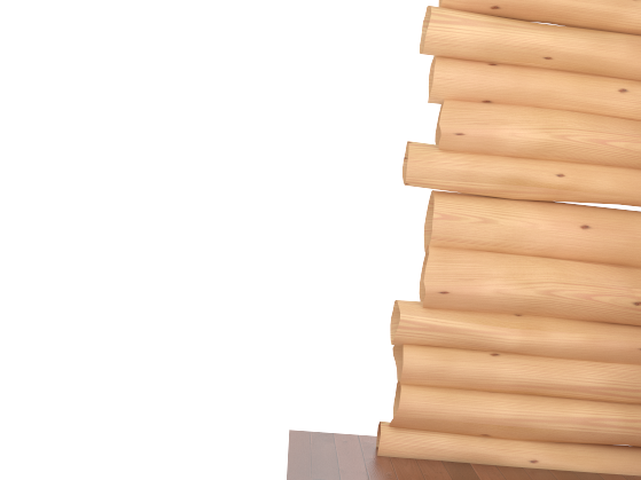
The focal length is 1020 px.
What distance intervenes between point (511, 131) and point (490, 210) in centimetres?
60

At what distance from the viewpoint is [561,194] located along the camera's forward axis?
7.42 meters

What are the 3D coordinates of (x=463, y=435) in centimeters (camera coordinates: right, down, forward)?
(106, 145, 747)

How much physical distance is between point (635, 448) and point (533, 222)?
191 centimetres

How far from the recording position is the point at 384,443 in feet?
24.4

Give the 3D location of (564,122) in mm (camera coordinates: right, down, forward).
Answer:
(1787, -865, 7301)

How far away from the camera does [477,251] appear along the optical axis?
7.44m

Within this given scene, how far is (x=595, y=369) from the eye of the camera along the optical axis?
7432 mm

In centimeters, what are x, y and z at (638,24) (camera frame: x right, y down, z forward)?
(233, -159, 727)

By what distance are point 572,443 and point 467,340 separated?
45.5 inches

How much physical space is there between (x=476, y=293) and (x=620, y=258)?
1.15m

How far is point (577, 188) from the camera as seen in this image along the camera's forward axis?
7.39m

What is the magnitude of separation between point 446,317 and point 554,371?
909mm

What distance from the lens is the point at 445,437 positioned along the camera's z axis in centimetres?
745

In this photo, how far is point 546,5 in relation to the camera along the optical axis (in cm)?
722

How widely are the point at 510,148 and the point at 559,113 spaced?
0.45 meters

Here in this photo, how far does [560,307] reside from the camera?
290 inches

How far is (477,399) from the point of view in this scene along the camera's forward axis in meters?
7.41
